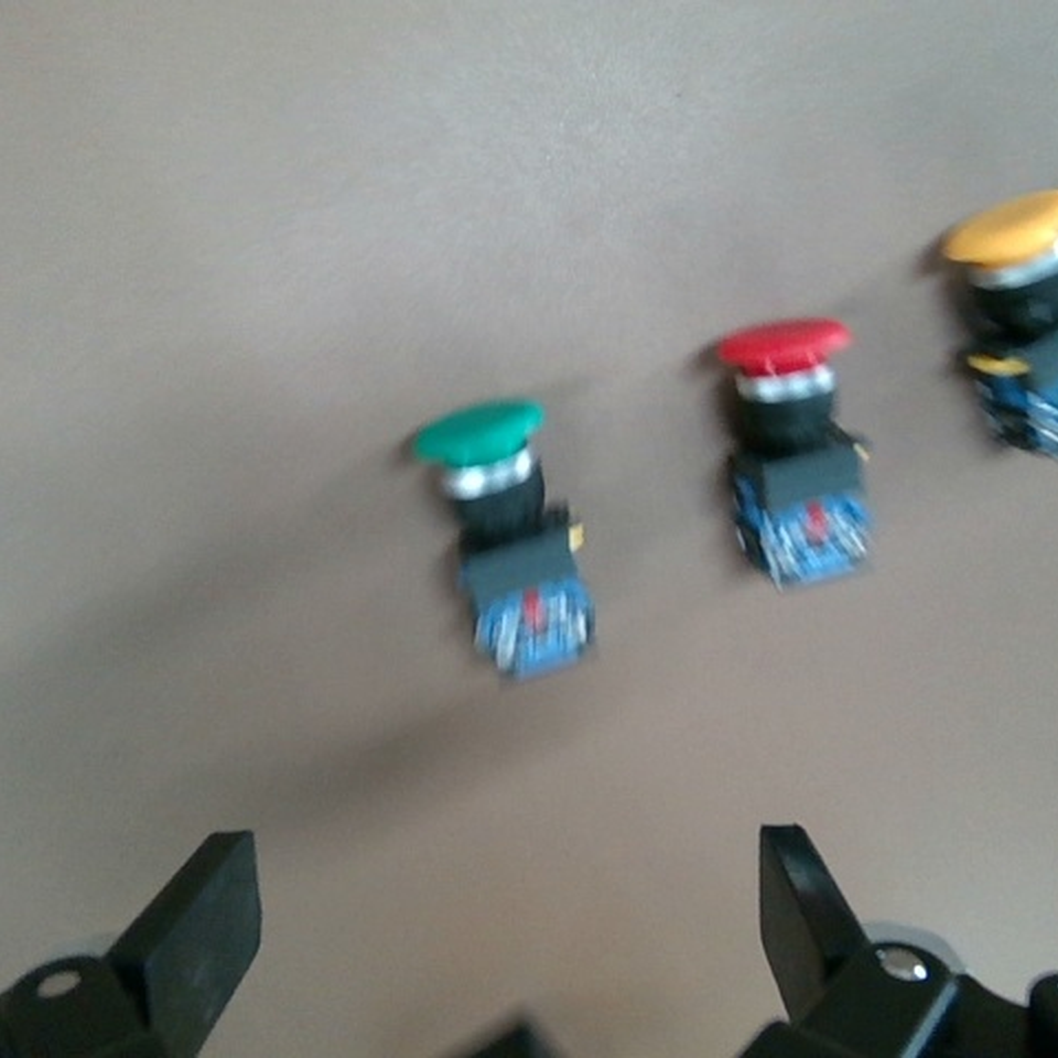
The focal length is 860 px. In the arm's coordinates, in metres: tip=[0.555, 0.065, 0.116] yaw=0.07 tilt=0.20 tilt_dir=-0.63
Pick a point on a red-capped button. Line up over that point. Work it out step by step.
Red-capped button: at (796, 463)
Where the gripper would land: (470, 627)
Gap right in the picture ≈ 0.098 m
Gap up in the picture ≈ 0.054 m
Picture right, in the arm's axes = (cos(yaw), sin(yaw)) = (cos(0.07), sin(0.07)) = (0.998, 0.070)
Picture up, in the arm's axes = (-sin(yaw), cos(yaw)) = (-0.070, 0.998)
Move = gap right * picture right + gap up * picture up = 0.098 * (0.998, 0.070) + 0.054 * (-0.070, 0.998) = (0.094, 0.061) m
Target = tip + move = (0.555, 0.065) + (0.094, 0.061) = (0.649, 0.126) m
Distance to move = sqrt(0.094^2 + 0.061^2) = 0.112 m
Lined up before moving (within 0.02 m)? 0.112 >= 0.02, so no
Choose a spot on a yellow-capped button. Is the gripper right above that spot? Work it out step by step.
Yellow-capped button: at (1041, 320)
Where the gripper would land: (470, 627)
Gap right in the picture ≈ 0.178 m
Gap up in the picture ≈ 0.096 m
Picture right, in the arm's axes = (cos(yaw), sin(yaw)) = (cos(0.07), sin(0.07)) = (0.998, 0.070)
Picture up, in the arm's axes = (-sin(yaw), cos(yaw)) = (-0.070, 0.998)
Move = gap right * picture right + gap up * picture up = 0.178 * (0.998, 0.070) + 0.096 * (-0.070, 0.998) = (0.171, 0.108) m
Target = tip + move = (0.555, 0.065) + (0.171, 0.108) = (0.726, 0.173) m
Distance to move = sqrt(0.171^2 + 0.108^2) = 0.202 m
Lined up (within 0.02 m)? 0.202 >= 0.02, so no
